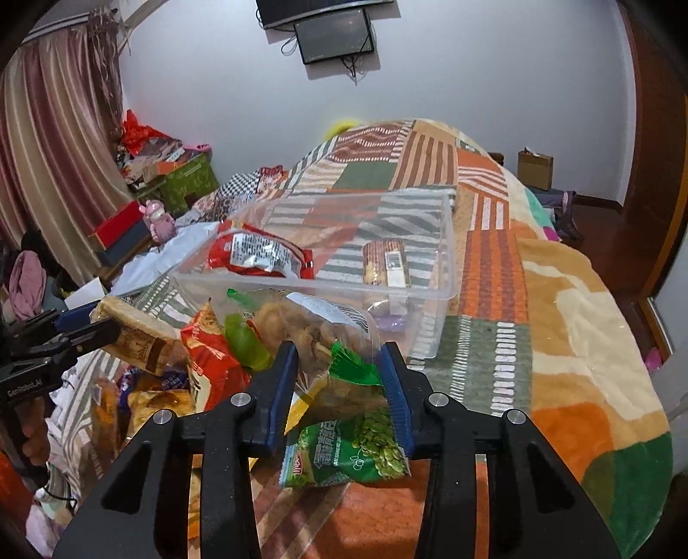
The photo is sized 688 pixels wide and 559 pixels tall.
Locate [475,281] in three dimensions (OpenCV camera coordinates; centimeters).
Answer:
(14.0, -0.4, 24.1)

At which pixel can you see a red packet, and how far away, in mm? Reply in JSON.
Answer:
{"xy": [257, 257], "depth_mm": 259}

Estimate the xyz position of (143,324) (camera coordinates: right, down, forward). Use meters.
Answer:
(-0.140, 0.029, 0.155)

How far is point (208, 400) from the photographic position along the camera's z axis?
136mm

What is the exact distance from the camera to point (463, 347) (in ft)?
0.625

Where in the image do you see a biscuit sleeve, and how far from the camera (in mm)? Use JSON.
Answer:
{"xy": [384, 262], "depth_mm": 257}

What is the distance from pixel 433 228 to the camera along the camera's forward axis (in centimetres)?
35.6

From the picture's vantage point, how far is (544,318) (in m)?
0.188

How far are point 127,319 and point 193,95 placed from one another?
1936 millimetres

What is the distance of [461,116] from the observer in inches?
45.98

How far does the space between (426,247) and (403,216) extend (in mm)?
76

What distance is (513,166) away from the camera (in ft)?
4.181

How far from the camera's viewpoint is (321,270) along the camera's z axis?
1.014 feet

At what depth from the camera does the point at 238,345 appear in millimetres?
199

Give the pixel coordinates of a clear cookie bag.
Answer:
[318,326]

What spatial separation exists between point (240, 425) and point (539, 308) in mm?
256

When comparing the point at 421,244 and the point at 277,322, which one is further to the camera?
the point at 421,244

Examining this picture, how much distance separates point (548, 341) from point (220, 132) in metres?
1.969

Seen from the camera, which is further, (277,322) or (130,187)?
(130,187)

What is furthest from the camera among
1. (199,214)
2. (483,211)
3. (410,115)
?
(410,115)
